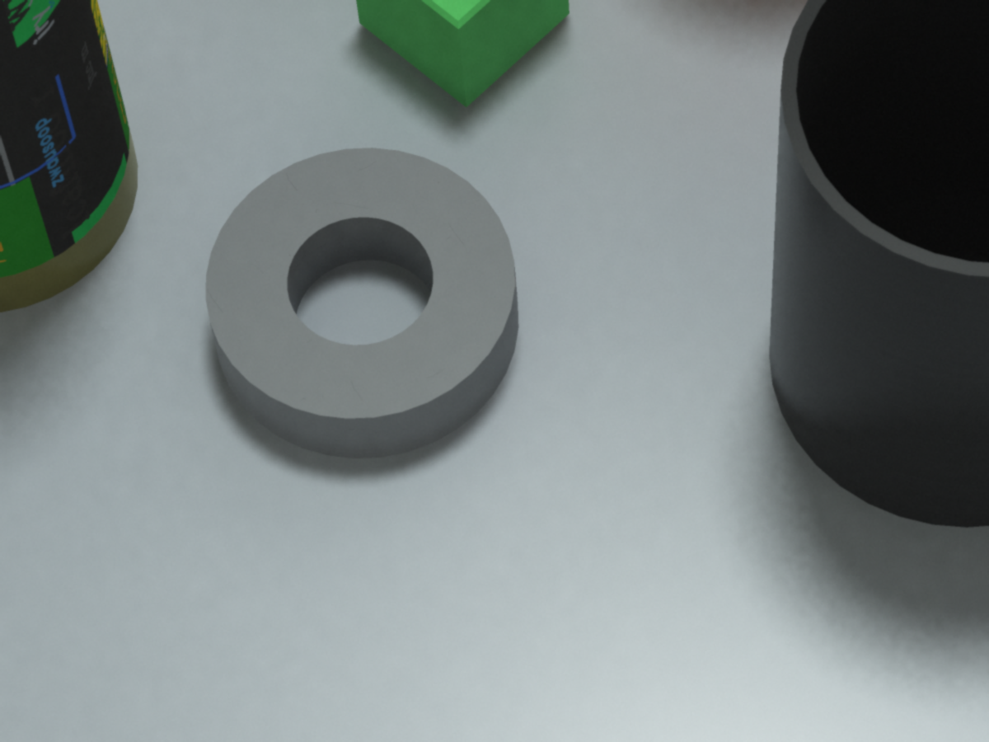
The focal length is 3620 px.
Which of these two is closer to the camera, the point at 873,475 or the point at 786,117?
the point at 786,117

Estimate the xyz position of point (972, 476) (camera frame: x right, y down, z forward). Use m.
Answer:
(0.099, 0.022, 0.753)

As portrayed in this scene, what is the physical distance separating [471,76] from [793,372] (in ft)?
0.365

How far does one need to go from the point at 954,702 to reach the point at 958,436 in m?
0.059

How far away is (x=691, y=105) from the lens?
82.8 centimetres

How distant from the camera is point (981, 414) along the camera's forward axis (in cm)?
72.8

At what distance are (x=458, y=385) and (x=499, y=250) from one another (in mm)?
34

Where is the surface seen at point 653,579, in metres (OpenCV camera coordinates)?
(0.034, 0.045, 0.772)

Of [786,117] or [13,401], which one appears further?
[13,401]

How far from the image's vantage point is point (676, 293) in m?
0.805

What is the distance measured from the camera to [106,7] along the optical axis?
848 mm

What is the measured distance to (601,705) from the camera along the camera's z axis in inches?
29.90

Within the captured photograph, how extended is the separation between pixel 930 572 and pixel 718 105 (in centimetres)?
12.5

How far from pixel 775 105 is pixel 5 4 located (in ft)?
0.640

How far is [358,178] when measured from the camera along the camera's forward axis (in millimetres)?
801

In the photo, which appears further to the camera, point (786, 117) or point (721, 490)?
point (721, 490)

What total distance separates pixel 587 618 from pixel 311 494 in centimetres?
6.7

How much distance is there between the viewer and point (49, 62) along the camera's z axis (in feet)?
2.444

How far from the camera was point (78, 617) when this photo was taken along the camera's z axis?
2.541 ft

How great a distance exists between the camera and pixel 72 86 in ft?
2.494

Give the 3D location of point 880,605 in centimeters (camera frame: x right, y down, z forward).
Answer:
(8.2, 5.0, 76.7)
